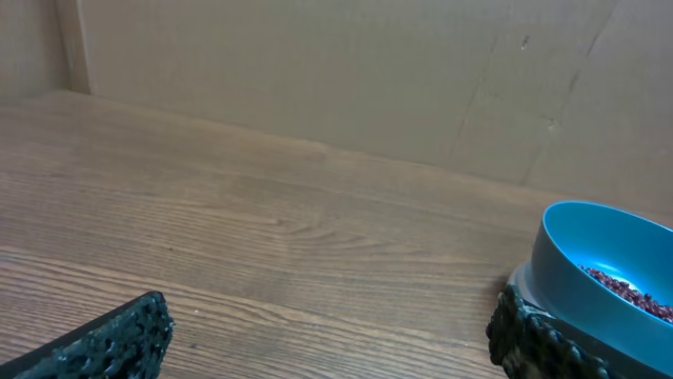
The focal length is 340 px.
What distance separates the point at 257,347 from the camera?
26.1cm

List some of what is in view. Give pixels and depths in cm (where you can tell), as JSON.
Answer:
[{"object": "brown cardboard wall", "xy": [337, 73], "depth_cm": 56.3}, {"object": "bowl", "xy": [604, 276]}]

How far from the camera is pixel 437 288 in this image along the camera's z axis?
0.35 metres

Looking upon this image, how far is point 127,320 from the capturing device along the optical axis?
0.08m

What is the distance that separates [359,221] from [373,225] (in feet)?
0.06

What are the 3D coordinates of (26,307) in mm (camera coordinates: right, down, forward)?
(-233, 88, 254)

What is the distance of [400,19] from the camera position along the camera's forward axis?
516 mm

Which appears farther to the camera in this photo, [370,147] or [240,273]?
[370,147]

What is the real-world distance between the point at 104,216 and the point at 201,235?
0.10 meters

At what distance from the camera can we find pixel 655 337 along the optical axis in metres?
0.22

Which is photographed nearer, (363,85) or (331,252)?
(331,252)

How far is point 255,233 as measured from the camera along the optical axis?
1.229ft

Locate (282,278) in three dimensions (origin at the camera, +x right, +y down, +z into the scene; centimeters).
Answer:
(-5.3, 8.4, 32.6)

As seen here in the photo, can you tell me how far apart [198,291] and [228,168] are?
8.67 inches

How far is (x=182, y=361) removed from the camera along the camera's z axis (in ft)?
0.79

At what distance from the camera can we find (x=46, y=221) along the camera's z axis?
1.088 ft

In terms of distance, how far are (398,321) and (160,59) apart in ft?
1.85

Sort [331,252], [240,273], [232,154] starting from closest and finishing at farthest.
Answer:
[240,273], [331,252], [232,154]
